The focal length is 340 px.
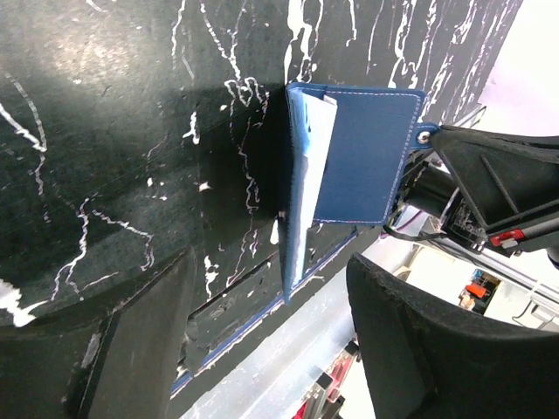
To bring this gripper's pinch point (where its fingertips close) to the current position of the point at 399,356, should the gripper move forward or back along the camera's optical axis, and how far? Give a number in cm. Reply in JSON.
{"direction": "back", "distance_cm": 6.5}

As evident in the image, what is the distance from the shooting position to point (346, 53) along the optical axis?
0.738 ft

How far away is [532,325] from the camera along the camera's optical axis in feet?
2.467

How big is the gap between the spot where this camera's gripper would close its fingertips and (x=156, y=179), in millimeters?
63

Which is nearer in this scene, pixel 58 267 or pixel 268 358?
pixel 58 267

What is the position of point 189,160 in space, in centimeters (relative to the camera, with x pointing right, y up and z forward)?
(-4.1, 2.5, 16.7)

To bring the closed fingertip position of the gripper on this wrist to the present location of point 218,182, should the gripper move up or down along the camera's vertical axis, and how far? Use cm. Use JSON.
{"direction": "up", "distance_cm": 3.6}

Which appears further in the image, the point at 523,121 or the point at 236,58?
the point at 523,121

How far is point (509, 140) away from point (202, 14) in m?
0.223

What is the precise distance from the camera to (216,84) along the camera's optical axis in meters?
0.158

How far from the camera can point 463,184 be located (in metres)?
0.253

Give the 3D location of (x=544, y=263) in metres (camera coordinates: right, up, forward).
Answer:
(0.525, -0.099, 0.655)

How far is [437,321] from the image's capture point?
73 mm

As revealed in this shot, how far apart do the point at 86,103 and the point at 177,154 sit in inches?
1.87

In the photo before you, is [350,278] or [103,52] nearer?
[103,52]

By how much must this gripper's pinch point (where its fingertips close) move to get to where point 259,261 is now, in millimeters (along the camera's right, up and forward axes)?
(-9, -20, 124)

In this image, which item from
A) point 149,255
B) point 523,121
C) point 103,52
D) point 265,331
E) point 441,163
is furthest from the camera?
point 523,121

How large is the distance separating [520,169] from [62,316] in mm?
273

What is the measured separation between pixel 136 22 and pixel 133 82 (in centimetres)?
2.1

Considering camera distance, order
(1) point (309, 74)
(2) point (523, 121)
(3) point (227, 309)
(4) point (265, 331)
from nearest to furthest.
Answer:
(1) point (309, 74) < (3) point (227, 309) < (4) point (265, 331) < (2) point (523, 121)

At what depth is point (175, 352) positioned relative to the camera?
121 mm

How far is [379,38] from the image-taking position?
0.247 metres

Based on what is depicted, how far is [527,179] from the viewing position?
0.233 meters

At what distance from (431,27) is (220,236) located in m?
0.270

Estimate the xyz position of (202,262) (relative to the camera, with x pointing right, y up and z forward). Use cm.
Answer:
(-4.5, -3.2, 21.6)

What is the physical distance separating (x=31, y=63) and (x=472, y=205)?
0.881ft

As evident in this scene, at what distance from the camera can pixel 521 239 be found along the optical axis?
23.8 centimetres
